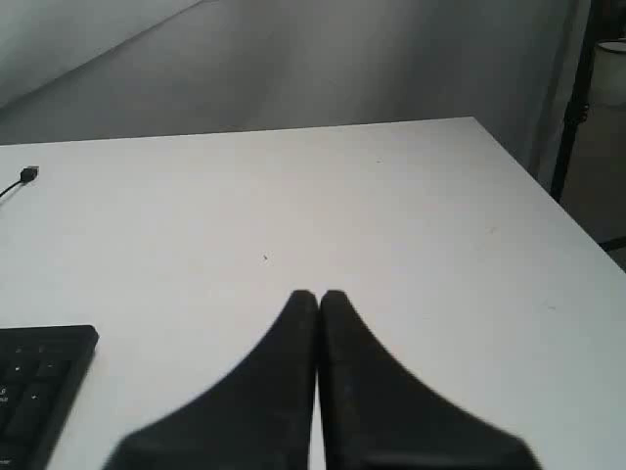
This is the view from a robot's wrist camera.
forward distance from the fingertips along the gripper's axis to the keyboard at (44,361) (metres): 0.162
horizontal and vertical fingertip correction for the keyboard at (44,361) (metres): 0.172 left and 0.124 down
